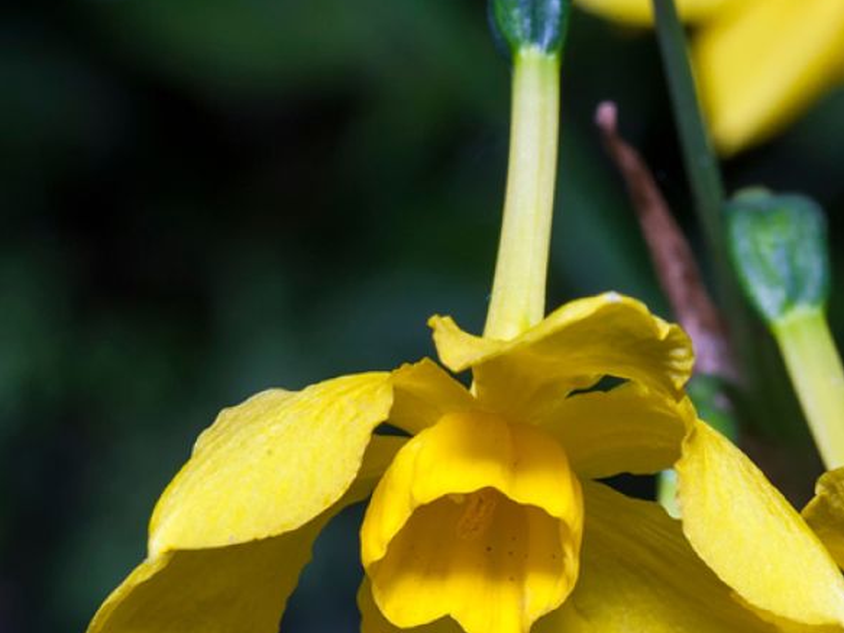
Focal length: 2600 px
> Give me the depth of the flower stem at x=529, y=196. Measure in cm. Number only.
13.1
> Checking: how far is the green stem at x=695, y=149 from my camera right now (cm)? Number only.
14.1
